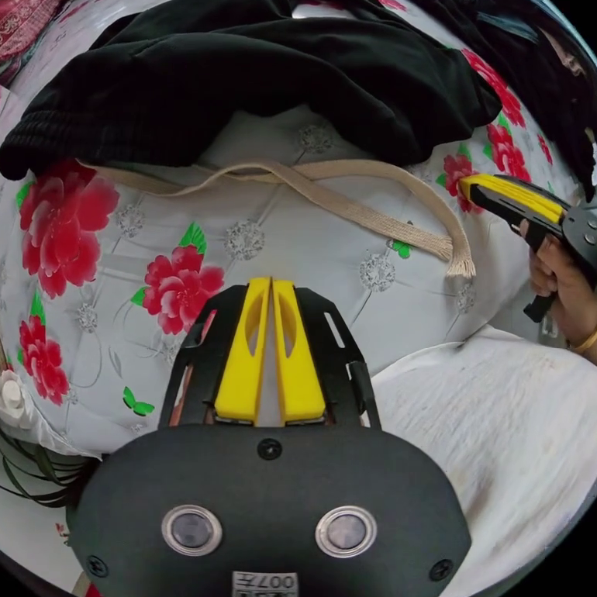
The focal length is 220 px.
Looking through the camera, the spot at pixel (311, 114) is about 0.151 metres away.
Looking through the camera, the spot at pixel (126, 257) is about 0.146 metres away.
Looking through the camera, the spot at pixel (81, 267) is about 0.139 metres away.
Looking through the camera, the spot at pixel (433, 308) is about 0.179 metres away.
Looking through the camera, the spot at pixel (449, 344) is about 0.182 metres away.
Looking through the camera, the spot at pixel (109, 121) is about 0.076 metres away.
